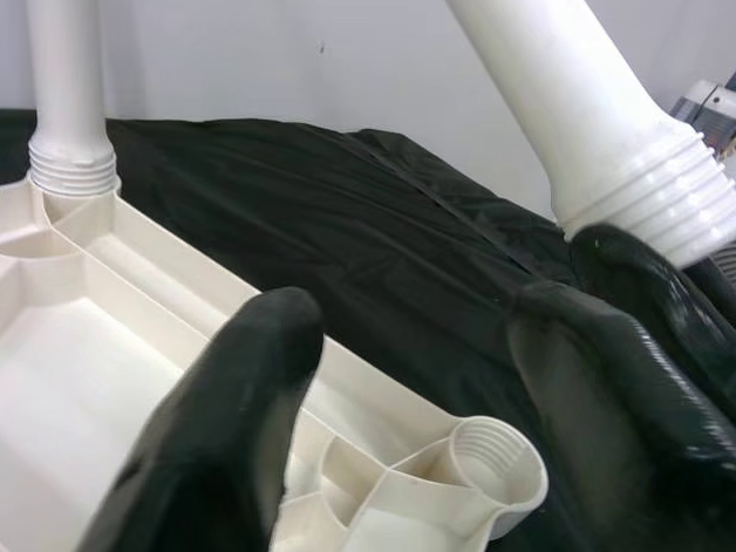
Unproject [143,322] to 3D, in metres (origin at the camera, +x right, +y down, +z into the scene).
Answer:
(-0.130, 0.027, 0.278)

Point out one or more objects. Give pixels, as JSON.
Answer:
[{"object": "bare threaded socket", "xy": [493, 463]}]

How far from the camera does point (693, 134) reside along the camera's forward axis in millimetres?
144

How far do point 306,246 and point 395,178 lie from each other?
263 millimetres

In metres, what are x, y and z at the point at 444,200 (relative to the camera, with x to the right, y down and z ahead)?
(0.104, -0.101, 0.644)

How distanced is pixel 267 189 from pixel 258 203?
3.6 cm

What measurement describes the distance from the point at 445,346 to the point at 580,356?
0.309 meters

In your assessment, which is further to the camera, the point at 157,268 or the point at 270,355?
the point at 157,268

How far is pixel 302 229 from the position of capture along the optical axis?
469 mm

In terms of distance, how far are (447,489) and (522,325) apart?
169mm

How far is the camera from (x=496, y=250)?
1.826 ft

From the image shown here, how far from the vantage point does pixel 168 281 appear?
0.335 meters

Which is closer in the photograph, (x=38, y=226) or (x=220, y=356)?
(x=220, y=356)

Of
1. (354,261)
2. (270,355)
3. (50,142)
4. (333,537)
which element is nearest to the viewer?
(270,355)

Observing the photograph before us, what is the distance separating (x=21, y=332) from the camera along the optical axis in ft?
0.860

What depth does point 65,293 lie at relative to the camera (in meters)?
0.282

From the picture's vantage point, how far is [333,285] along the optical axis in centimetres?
40.2

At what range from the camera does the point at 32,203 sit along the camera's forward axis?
316mm
